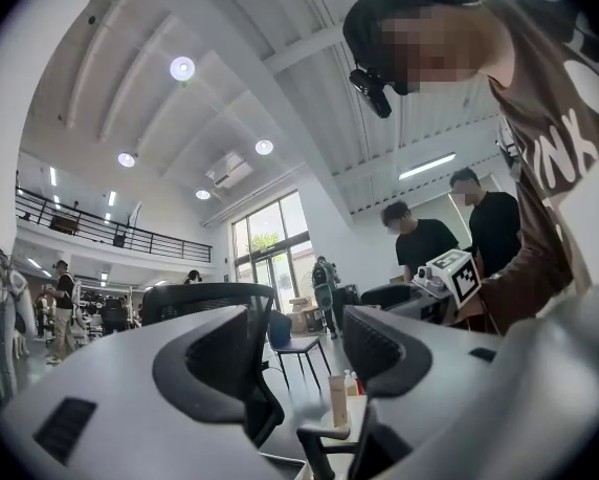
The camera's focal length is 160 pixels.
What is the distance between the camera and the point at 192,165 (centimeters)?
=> 497.0 cm
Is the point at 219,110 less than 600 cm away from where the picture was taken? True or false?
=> true
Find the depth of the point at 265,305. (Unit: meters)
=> 0.576 m
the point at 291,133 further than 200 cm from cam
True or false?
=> false
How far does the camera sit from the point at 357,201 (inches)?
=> 144.0 in
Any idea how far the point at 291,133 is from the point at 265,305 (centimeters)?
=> 154.4 cm
